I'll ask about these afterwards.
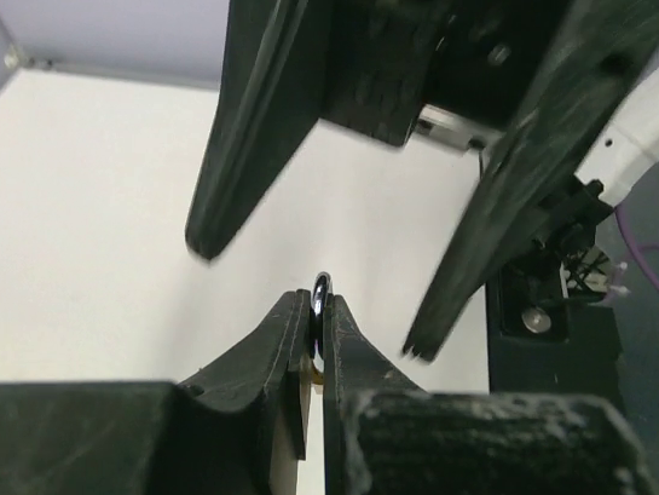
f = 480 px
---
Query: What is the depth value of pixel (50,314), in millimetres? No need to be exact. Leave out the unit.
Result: 494
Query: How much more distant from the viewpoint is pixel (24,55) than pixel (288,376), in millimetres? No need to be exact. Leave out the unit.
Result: 678
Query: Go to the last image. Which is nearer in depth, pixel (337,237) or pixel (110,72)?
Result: pixel (337,237)
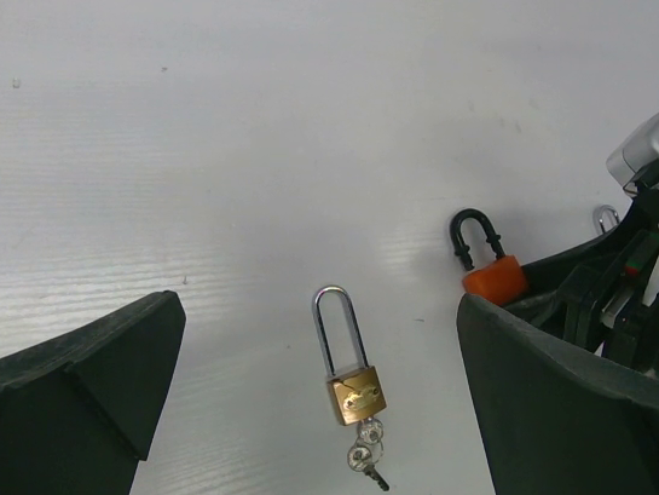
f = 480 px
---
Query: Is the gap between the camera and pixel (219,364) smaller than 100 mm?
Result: no
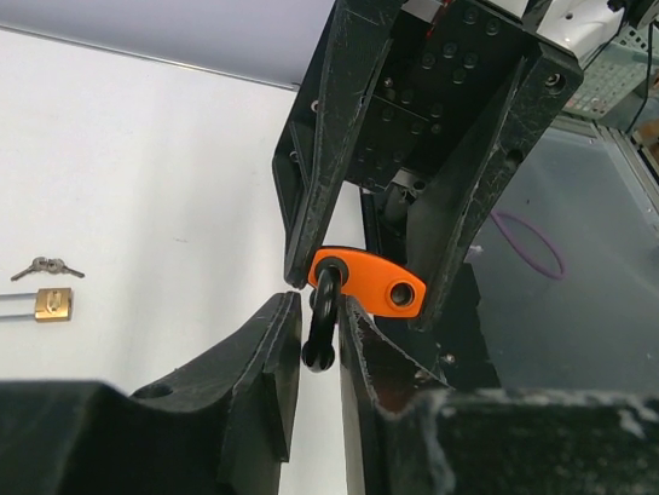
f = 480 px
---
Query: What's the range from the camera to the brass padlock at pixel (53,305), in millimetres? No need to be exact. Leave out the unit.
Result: 411
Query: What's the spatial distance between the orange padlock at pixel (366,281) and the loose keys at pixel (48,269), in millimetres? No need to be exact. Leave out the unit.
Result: 384
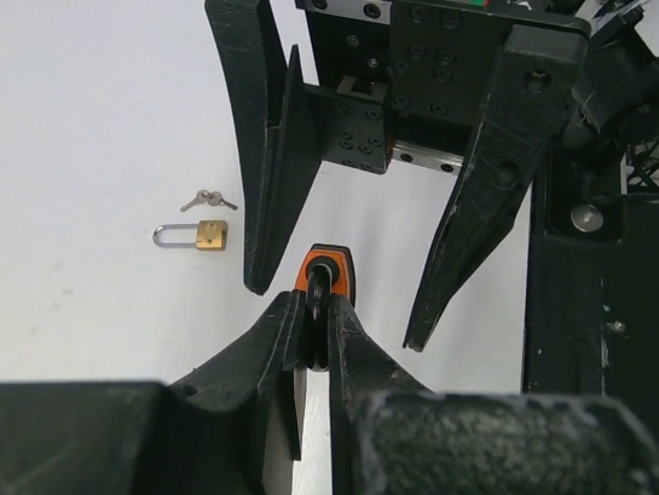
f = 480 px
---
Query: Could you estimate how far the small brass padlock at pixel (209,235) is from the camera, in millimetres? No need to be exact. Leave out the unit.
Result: 468
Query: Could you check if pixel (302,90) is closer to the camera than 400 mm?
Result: yes
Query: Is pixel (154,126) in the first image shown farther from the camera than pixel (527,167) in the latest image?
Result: yes
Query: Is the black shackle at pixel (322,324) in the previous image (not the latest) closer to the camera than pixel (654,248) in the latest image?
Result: yes
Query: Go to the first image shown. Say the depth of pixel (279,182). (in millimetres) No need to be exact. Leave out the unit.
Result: 608
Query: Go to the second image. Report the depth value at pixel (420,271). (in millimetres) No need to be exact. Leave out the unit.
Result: 319
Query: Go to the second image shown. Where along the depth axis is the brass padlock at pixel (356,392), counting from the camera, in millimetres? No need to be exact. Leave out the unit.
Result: 277
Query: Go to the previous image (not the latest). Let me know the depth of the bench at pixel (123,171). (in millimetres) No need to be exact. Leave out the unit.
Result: 534
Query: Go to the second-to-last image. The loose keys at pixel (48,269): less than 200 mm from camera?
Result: no
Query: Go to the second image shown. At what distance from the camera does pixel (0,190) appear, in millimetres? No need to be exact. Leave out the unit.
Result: 237
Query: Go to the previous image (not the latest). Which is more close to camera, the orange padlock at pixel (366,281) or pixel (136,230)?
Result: orange padlock at pixel (366,281)
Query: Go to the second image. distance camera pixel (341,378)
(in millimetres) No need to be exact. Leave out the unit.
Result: 280
